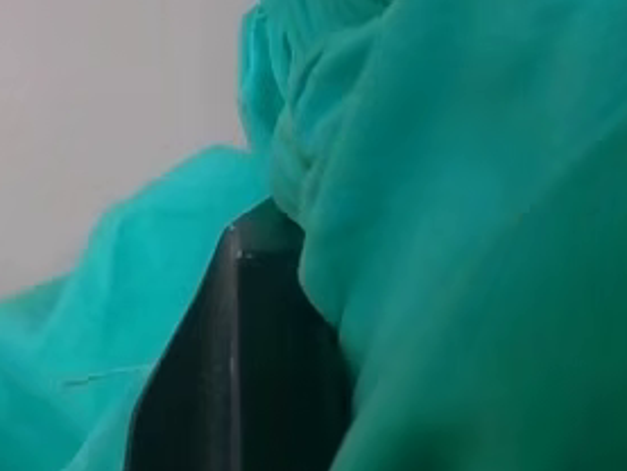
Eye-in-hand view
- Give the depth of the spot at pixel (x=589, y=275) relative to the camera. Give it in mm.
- Close to 67 millimeters.
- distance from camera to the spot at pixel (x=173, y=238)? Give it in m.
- 0.189 meters, roughly.
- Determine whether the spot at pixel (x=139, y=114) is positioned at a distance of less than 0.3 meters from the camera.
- Yes
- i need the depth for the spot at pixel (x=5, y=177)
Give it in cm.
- The spot at pixel (x=5, y=177) sits about 23.5 centimeters away.
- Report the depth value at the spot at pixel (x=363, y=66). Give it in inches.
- Somewhere near 2.6 inches.
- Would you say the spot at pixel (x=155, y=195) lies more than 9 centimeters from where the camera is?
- Yes
